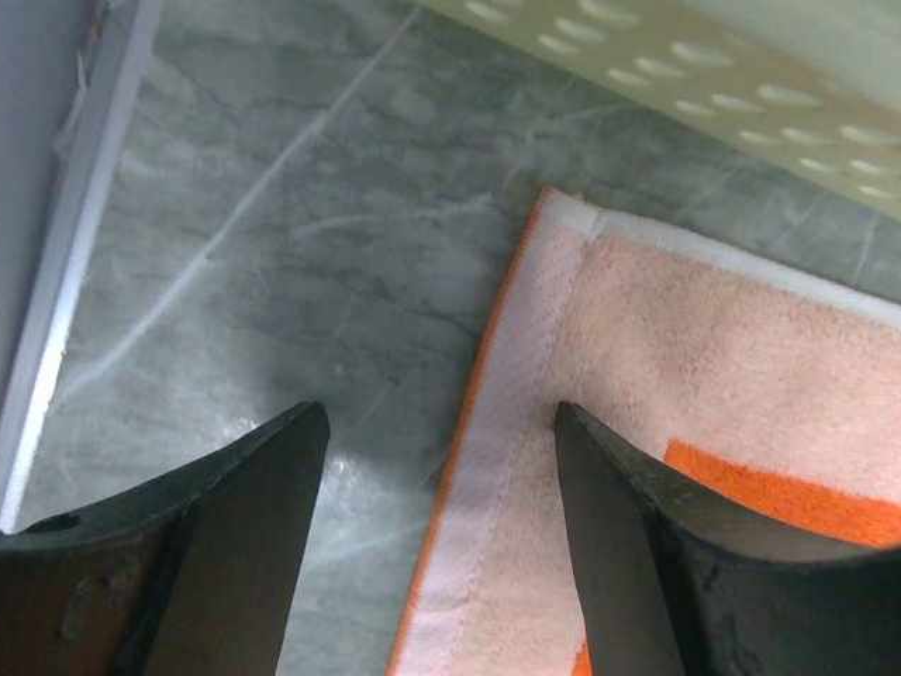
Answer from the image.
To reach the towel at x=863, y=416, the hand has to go right.
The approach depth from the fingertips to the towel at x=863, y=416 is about 0.010m.
